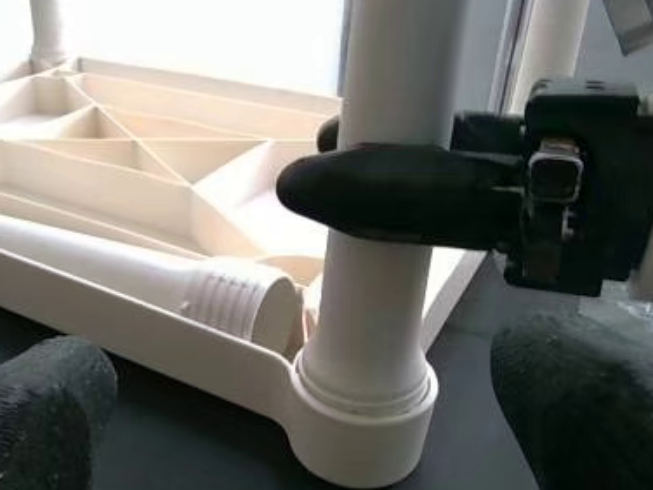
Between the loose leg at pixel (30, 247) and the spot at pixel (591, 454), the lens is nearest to the spot at pixel (591, 454).
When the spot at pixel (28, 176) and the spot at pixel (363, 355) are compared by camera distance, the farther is the spot at pixel (28, 176).
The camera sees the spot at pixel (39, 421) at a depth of 0.07 metres.
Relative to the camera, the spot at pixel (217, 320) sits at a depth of 0.28 metres.
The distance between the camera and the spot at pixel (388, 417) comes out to 0.25 metres.
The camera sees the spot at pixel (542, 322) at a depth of 0.10 metres.
